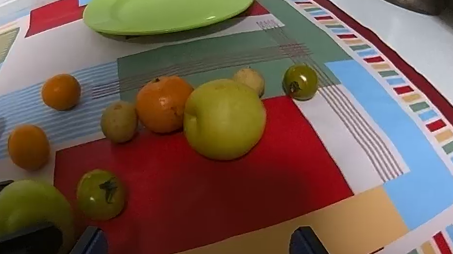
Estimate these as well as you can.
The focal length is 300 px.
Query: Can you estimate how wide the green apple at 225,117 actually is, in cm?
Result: 4.9 cm
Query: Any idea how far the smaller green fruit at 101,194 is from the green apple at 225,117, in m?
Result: 0.080 m
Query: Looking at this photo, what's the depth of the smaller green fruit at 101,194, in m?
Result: 0.157 m
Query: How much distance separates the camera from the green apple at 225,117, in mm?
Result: 163 mm
